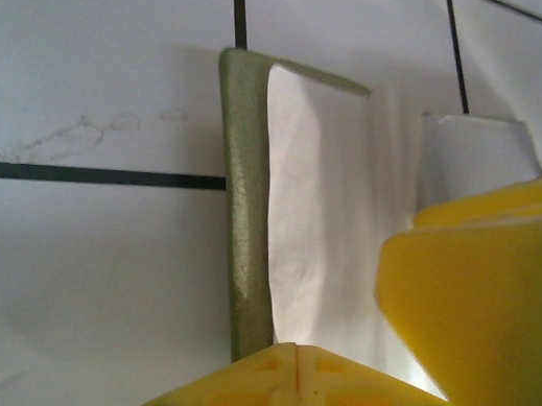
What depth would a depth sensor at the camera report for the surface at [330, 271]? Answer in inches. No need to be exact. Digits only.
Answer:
5
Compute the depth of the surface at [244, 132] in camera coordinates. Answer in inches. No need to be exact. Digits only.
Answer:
5
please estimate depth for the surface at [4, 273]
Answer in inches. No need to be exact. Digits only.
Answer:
4
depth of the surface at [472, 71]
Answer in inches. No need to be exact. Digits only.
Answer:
7
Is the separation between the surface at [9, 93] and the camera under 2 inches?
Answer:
no
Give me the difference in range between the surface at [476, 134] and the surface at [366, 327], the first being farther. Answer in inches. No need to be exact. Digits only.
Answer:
2
